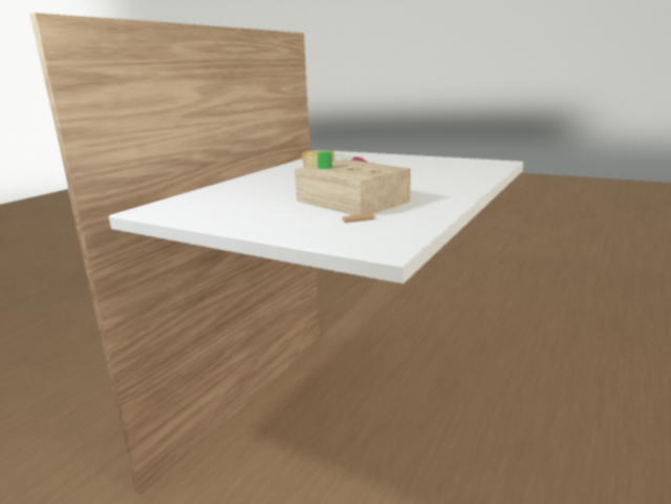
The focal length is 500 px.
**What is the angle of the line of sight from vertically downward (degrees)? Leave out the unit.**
70

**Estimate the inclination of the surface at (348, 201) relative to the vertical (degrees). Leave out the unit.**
0

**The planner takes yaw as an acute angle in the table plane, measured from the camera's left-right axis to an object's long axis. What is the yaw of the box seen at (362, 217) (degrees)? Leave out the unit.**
17

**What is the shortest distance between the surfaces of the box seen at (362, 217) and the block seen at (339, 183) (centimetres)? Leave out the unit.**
0.8

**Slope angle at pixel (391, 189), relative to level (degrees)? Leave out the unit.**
90

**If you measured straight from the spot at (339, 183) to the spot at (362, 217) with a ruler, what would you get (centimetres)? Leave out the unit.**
9.8

